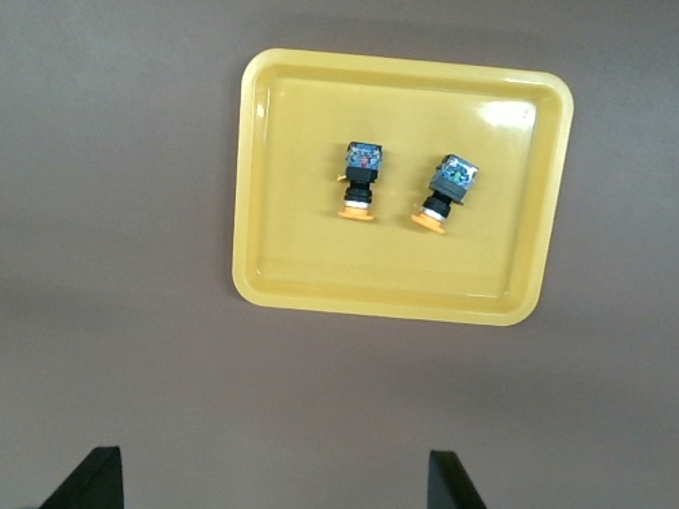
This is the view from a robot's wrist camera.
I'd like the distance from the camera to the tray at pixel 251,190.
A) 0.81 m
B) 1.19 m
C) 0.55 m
C
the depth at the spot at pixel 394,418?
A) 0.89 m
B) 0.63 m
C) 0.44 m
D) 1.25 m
B
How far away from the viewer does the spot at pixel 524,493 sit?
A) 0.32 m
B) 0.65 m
B
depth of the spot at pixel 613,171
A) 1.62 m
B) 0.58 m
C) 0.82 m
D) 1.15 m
B
